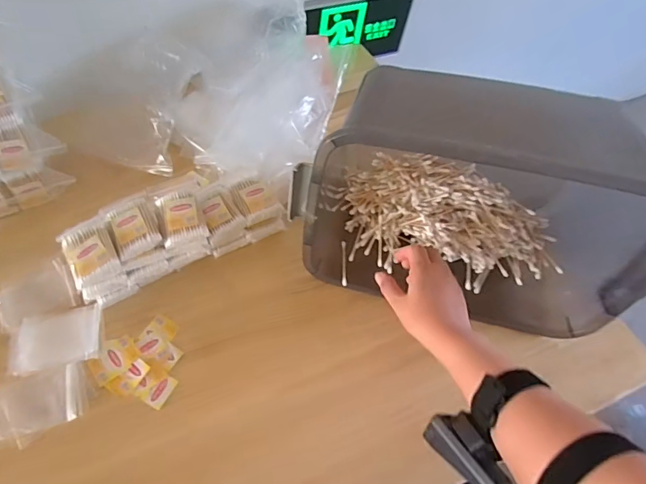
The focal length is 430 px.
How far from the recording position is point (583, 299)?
593 millimetres

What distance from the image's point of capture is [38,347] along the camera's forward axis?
0.49 meters

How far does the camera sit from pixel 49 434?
1.471 feet

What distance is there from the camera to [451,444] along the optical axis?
1.275 ft

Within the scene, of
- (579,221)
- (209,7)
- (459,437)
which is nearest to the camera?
(459,437)

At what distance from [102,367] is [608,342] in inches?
24.51

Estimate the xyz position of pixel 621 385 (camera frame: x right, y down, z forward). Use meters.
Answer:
(0.341, 0.165, 0.557)

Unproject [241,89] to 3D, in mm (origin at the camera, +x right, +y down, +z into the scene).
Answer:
(-138, -254, 696)

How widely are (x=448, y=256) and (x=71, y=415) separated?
51.4 cm

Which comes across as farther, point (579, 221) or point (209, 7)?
point (579, 221)

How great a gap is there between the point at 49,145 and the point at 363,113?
0.45 metres

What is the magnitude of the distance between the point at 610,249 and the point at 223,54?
0.72 m

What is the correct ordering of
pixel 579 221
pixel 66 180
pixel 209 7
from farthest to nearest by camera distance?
pixel 579 221, pixel 209 7, pixel 66 180

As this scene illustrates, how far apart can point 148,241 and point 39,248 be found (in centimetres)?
27.2

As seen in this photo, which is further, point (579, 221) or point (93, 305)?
point (579, 221)

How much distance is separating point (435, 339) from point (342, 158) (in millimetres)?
330

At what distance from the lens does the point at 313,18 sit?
2.741 feet

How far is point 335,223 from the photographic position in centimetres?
62.7

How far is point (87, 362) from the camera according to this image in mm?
496

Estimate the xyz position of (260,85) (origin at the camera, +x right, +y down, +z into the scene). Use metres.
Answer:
(-0.105, -0.260, 0.695)

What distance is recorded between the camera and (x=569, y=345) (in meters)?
0.59

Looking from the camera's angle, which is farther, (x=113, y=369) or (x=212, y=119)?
(x=212, y=119)

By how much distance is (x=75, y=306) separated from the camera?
52.6cm
